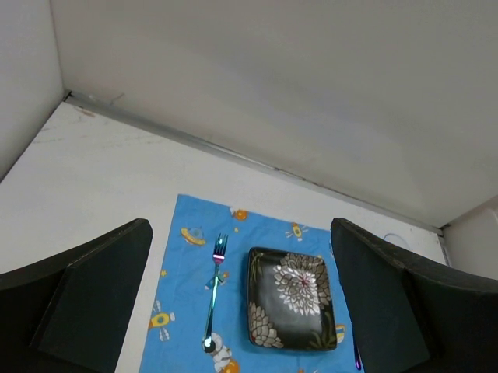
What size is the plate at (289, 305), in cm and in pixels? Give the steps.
True size ≈ 19.0 cm
Opposite edges: (292, 252), (292, 349)
Apparent size = 349 - 252 = 97 px
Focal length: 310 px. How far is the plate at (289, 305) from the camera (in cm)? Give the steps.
Depth = focal length × true size / apparent size = 310 × 19.0 / 97 = 60.7 cm
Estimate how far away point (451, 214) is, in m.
0.937
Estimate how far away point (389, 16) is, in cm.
51.3
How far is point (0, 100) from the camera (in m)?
0.494
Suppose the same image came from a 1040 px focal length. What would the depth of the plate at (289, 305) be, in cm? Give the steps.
Depth = focal length × true size / apparent size = 1040 × 19.0 / 97 = 203.7 cm
